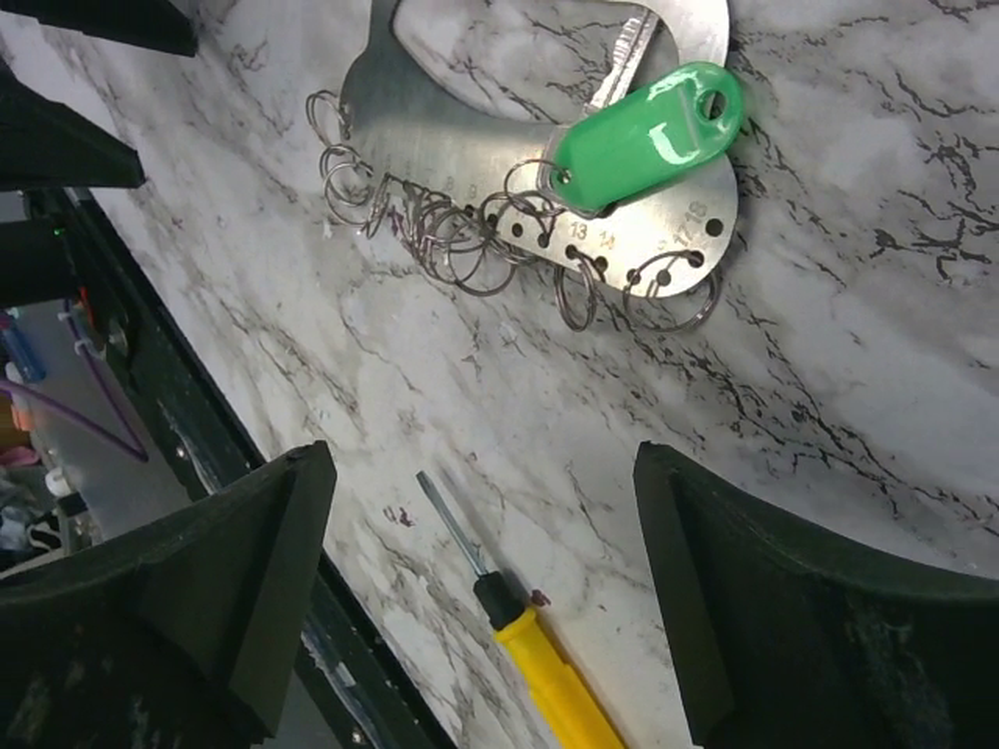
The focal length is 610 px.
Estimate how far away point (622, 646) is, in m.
0.215
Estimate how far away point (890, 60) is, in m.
0.116
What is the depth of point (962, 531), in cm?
13.2
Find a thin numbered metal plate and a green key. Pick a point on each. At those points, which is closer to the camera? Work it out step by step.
Thin numbered metal plate: at (414, 131), depth: about 20.0 cm
Green key: at (671, 125), depth: about 13.8 cm
Comparison: 13.8 < 20.0
Answer: green key
